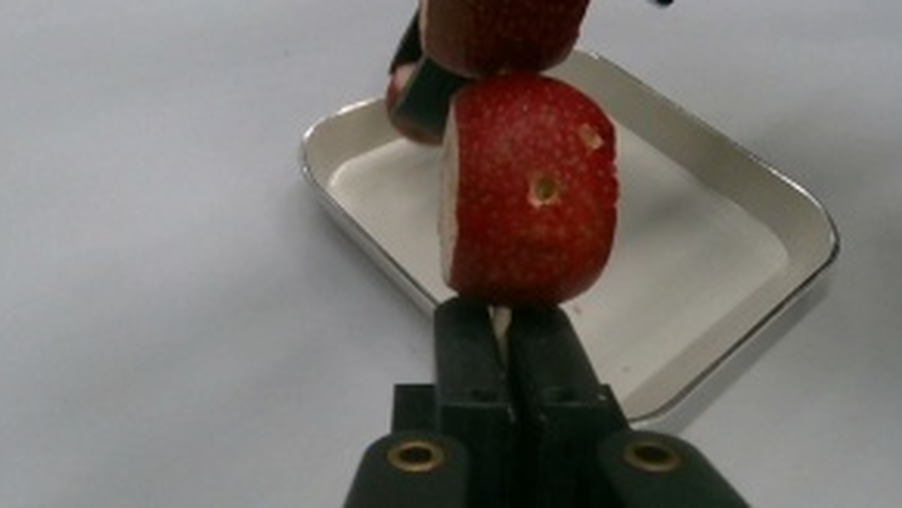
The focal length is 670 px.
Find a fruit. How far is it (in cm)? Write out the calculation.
Pixel: (528, 218)
Edges: (530, 75), (530, 305)
Span in pixels = 305 - 75 = 230 px
True span ≈ 3.2 cm
Depth = focal length · true span / span in pixels = 670 · 3.2 / 230 = 9.3 cm
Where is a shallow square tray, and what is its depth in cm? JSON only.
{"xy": [726, 243], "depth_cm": 24.6}
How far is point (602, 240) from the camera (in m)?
0.094
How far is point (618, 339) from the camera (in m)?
0.209
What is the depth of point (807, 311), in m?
0.231
